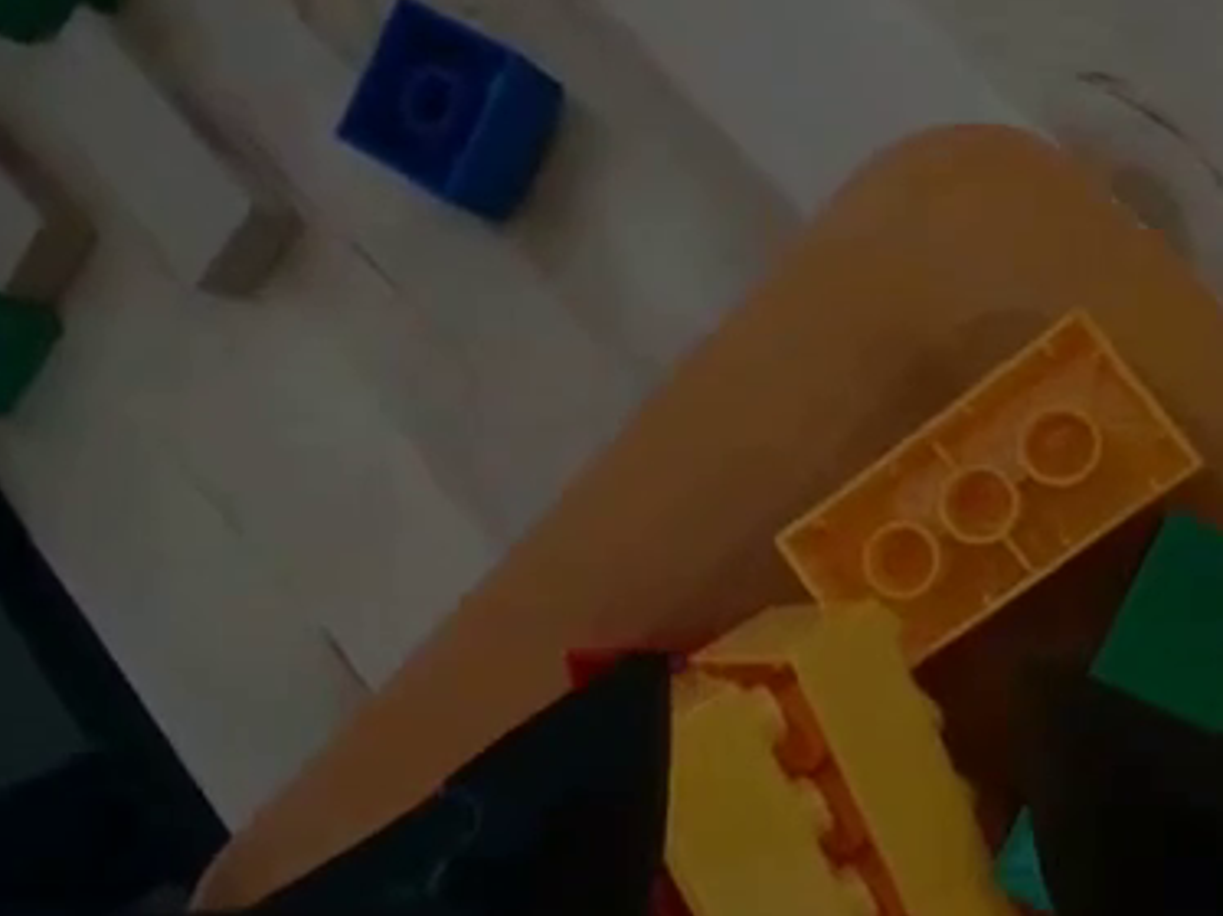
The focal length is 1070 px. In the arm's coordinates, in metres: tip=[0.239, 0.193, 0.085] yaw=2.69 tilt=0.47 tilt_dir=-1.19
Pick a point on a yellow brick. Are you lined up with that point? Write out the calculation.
Yellow brick: at (773, 875)
Where the gripper would land: (973, 598)
Gap right in the image: about -0.023 m
Gap up in the image: about -0.037 m
Image right, in the arm's axes = (cos(yaw), sin(yaw)) = (cos(2.69), sin(2.69)) = (-0.900, 0.436)
Image up, in the arm's axes = (-sin(yaw), cos(yaw)) = (-0.436, -0.900)
Move = gap right * image right + gap up * image up = -0.023 * (-0.900, 0.436) + (-0.037) * (-0.436, -0.900) = (0.037, 0.023) m
Goal = tip + move = (0.239, 0.193) + (0.037, 0.023) = (0.276, 0.216) m
Distance to move = sqrt(0.037^2 + 0.023^2) = 0.044 m
Lined up (within 0.02 m)? 0.044 >= 0.02, so no
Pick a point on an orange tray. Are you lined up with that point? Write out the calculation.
Orange tray: at (943, 309)
Where the gripper would land: (973, 598)
Gap right in the image: about -0.011 m
Gap up in the image: about 0.052 m
Image right, in the arm's axes = (cos(yaw), sin(yaw)) = (cos(2.69), sin(2.69)) = (-0.900, 0.436)
Image up, in the arm's axes = (-sin(yaw), cos(yaw)) = (-0.436, -0.900)
Move = gap right * image right + gap up * image up = -0.011 * (-0.900, 0.436) + 0.052 * (-0.436, -0.900) = (-0.013, -0.052) m
Goal = tip + move = (0.239, 0.193) + (-0.013, -0.052) = (0.226, 0.141) m
Distance to move = sqrt((-0.013)^2 + (-0.052)^2) = 0.054 m
Lined up (within 0.02 m)? 0.054 >= 0.02, so no
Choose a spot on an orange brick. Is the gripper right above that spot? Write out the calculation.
Orange brick: at (992, 485)
Where the gripper would land: (973, 598)
Gap right in the image: about 0.003 m
Gap up in the image: about 0.019 m
Image right, in the arm's axes = (cos(yaw), sin(yaw)) = (cos(2.69), sin(2.69)) = (-0.900, 0.436)
Image up, in the arm's axes = (-sin(yaw), cos(yaw)) = (-0.436, -0.900)
Move = gap right * image right + gap up * image up = 0.003 * (-0.900, 0.436) + 0.019 * (-0.436, -0.900) = (-0.011, -0.016) m
Goal = tip + move = (0.239, 0.193) + (-0.011, -0.016) = (0.228, 0.177) m
Distance to move = sqrt((-0.011)^2 + (-0.016)^2) = 0.019 m
Lined up (within 0.02 m)? 0.019 < 0.02, so yes
